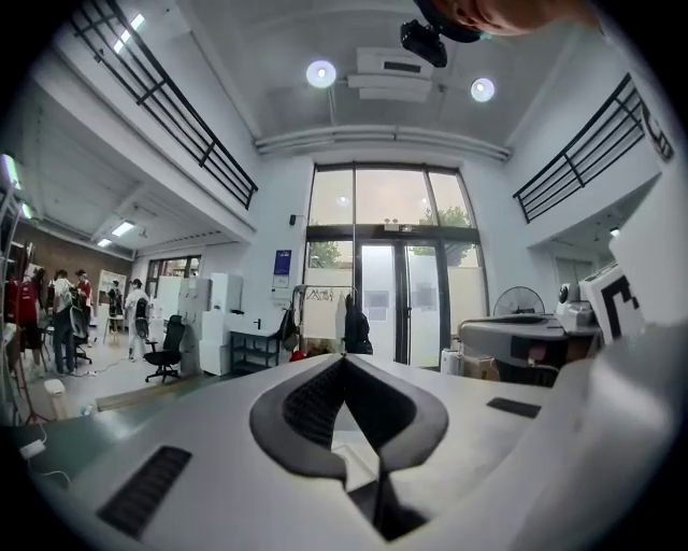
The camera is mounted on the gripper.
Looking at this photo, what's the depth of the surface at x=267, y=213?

I'd say 301.3 cm.

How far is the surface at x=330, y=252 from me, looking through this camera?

I'd estimate 308.4 cm.

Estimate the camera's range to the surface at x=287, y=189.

310.9 cm or so.

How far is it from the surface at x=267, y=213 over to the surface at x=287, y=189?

Just about 67.0 cm.

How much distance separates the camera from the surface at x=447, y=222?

Roughly 296.5 cm.

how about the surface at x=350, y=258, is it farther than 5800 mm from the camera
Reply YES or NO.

NO

